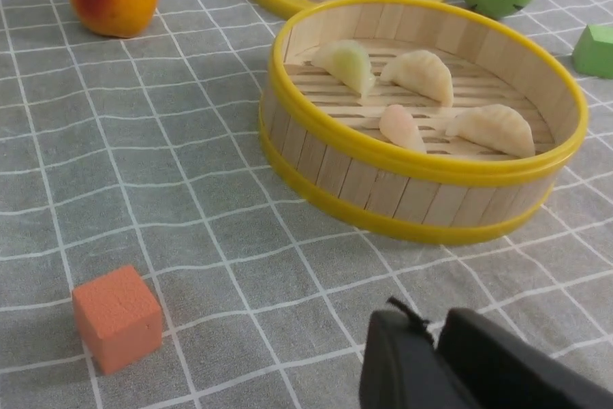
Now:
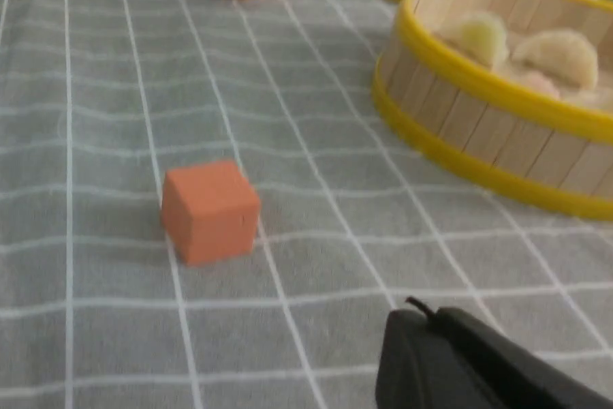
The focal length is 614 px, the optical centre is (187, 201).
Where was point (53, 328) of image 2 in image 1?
out of view
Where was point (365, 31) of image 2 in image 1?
[249, 58]
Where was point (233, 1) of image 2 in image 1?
[122, 43]
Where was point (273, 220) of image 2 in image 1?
[178, 307]
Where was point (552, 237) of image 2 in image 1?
[420, 273]
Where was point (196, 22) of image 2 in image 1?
[88, 76]
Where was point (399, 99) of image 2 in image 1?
[282, 150]
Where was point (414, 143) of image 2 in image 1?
[299, 191]
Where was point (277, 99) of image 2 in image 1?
[173, 160]
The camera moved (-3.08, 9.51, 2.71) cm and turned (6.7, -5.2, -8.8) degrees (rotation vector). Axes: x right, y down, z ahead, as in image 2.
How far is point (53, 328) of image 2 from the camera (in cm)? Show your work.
Same point in image 1: out of view, so can't triangulate
Estimated depth ≈ 26.0 cm
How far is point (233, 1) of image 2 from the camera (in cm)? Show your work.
Same point in image 1: (122, 43)
Lens distortion: small
Corrected for the turn = (122, 43) rotated by (-6.7, 5.2, 8.8) degrees = (197, 114)
Shift in y = 114 − 1 = 113 px
Pixels from centre = 114 − 201 = -87 px
Depth = (focal length × move down − pixels from centre × move ahead) ÷ shift = (614 × 9.51 − (-87) × 2.71) ÷ 113 = (5839.14 − (-235.77)) ÷ 113 = 6074.91 ÷ 113 = 53.8 cm
